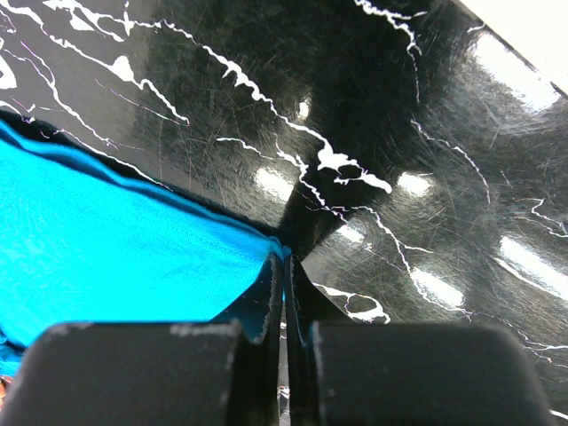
distance from camera to point 38,125 (m):
0.134
measured distance point 69,266 to point 404,363 (m):
0.224
point 385,163 observed depth (m):
0.105
